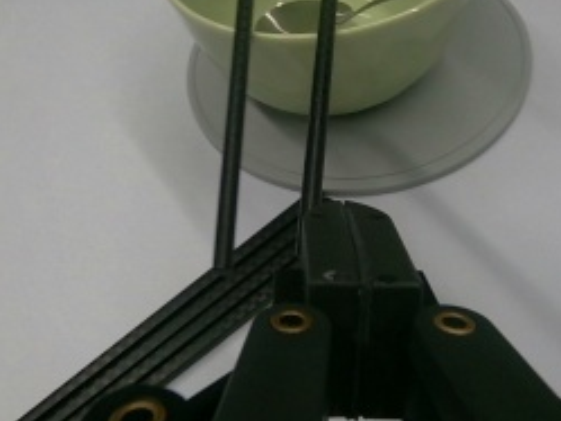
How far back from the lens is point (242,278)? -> 181 mm, roughly.
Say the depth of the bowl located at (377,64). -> Close to 160 mm.
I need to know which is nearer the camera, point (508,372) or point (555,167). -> The nearer one is point (508,372).
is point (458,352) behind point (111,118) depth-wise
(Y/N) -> N
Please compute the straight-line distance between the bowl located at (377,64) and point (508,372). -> That's roughly 122 mm.
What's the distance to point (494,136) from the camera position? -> Somewhere near 196 mm.
